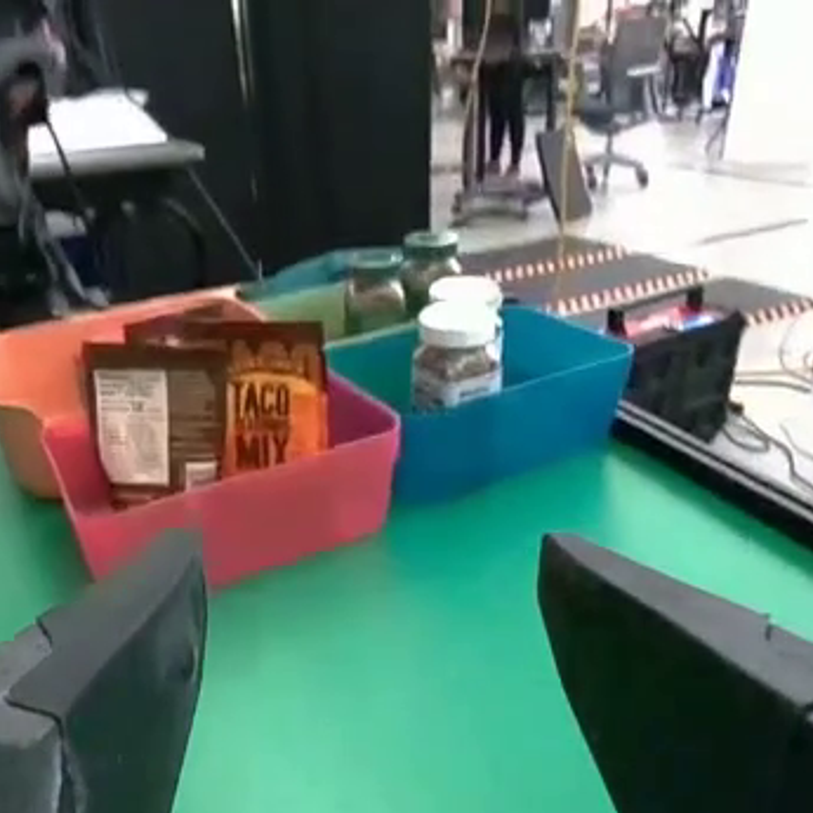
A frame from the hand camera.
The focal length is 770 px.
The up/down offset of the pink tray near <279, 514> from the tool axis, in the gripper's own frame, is 12.8 cm down.
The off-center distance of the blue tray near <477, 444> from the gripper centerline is 9.0 cm to the right.
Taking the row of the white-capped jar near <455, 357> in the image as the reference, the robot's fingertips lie below it.
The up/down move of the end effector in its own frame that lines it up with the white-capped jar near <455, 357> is 6.0 cm down.
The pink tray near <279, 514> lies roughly 29.8 cm from the fingertips.
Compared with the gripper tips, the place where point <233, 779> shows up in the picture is lower.
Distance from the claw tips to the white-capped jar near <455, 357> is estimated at 34.6 cm.
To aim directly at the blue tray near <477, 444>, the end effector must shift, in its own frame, down.
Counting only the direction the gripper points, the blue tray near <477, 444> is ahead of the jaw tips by 33.4 cm.
